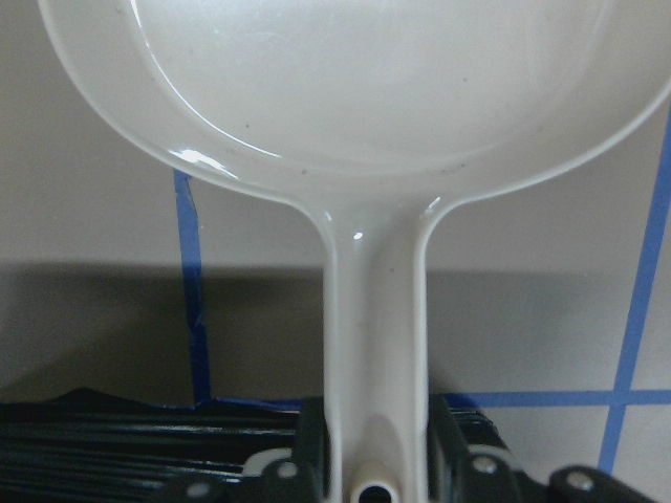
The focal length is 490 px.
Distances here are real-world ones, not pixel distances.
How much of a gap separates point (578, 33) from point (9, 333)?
30.9 centimetres

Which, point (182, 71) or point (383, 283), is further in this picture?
point (182, 71)

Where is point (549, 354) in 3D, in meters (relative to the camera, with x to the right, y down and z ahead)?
(0.117, 0.056, 0.267)

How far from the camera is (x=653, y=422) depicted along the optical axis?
28.0cm

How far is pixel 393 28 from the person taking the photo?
19.9cm

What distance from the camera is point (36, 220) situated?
0.797ft

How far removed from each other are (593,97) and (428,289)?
0.116m

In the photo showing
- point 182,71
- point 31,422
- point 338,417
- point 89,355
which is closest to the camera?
point 338,417

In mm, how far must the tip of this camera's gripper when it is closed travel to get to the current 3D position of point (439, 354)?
114

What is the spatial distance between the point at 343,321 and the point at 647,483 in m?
0.265

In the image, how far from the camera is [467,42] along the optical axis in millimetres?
199

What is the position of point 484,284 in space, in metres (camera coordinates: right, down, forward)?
(0.077, 0.016, 0.255)

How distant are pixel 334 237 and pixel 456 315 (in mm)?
137

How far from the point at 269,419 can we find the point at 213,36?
18.7 centimetres

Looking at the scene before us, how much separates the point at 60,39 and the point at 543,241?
9.00 inches

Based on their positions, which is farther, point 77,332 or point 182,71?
point 77,332

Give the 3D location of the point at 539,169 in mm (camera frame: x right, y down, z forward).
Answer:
(77, -32, 184)

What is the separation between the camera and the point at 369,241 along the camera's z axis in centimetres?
14.7

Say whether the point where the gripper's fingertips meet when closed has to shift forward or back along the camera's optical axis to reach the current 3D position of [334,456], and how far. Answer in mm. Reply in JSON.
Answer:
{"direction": "back", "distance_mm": 23}

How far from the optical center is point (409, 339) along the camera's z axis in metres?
0.147

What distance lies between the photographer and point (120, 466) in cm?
23.7

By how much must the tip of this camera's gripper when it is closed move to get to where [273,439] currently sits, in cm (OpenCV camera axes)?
(-4.5, 3.7, 8.7)

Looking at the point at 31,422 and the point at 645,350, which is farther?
the point at 645,350

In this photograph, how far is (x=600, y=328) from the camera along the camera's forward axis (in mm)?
263

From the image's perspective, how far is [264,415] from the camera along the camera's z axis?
0.861 feet

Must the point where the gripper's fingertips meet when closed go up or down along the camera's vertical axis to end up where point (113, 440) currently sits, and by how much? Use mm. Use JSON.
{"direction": "down", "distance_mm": 35}

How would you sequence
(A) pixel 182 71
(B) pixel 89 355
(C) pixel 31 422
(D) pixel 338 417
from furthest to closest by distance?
(B) pixel 89 355
(C) pixel 31 422
(A) pixel 182 71
(D) pixel 338 417
